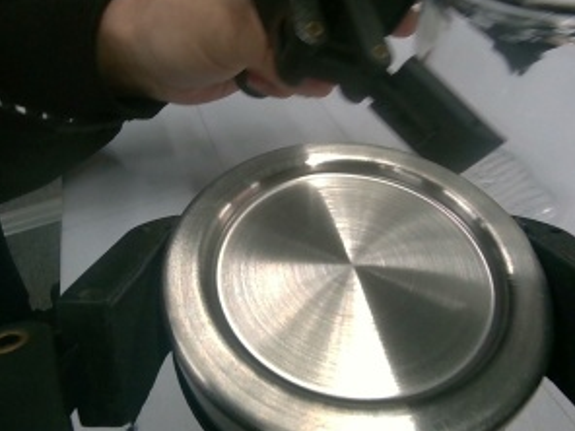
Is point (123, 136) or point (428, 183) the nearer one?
Of point (123, 136) and point (428, 183), the one in front from the camera's view is point (428, 183).
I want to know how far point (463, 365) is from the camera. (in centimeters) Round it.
The z-distance from the camera to point (463, 365) is 6 cm.
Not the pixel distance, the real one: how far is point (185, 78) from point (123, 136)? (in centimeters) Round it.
The distance from point (185, 78) to point (123, 136) is 15 cm.
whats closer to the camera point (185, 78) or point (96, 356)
Of point (185, 78) and point (96, 356), the one in front from the camera's view is point (96, 356).
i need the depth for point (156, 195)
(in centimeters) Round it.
From the look of it, point (156, 195) is 28 cm from the camera.
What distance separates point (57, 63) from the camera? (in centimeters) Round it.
From where the picture was taken, point (57, 63) is about 21 cm away.
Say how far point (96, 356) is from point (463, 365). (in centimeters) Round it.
Point (96, 356) and point (463, 365) sit about 6 cm from each other.
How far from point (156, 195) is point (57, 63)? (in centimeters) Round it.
The real-world distance between point (57, 63) and point (156, 195) is approximately 10 cm.
